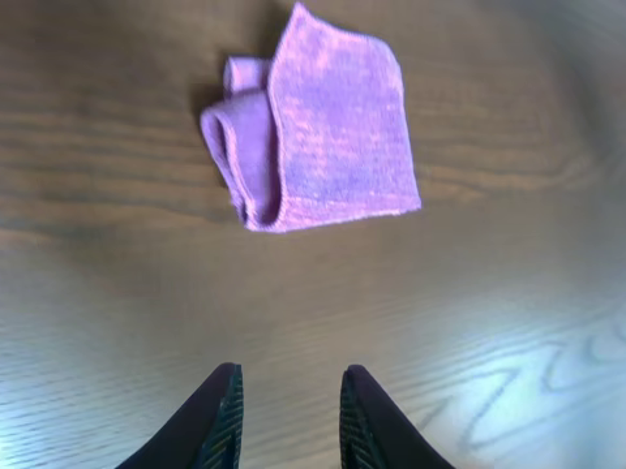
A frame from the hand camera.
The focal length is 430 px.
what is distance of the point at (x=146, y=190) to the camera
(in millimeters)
~247 millimeters
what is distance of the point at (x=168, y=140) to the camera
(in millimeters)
~255 millimeters
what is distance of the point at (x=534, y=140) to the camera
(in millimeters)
~475 millimeters
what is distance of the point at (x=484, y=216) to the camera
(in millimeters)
~422 millimeters
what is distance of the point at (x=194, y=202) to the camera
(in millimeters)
~263 millimeters
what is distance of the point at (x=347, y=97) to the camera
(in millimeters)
~286 millimeters
